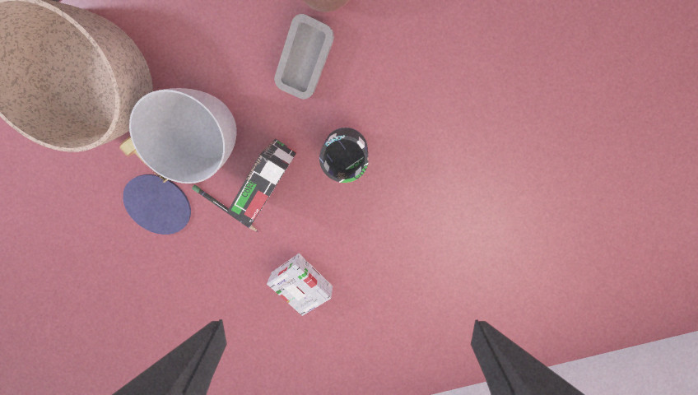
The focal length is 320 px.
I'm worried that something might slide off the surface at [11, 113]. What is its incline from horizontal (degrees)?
89
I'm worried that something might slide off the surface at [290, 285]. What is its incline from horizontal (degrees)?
0
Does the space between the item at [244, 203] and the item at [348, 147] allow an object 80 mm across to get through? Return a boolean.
false
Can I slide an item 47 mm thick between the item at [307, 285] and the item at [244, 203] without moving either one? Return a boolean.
true
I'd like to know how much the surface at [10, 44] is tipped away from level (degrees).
85
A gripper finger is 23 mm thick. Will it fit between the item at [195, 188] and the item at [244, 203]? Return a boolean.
true
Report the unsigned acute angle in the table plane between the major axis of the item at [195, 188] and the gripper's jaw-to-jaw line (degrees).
41
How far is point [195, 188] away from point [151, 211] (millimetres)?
88
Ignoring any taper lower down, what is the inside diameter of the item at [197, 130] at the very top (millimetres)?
107
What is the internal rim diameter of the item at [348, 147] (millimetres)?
52
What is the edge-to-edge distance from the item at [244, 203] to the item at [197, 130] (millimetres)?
33
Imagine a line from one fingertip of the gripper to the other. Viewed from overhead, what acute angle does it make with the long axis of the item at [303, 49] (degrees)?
67
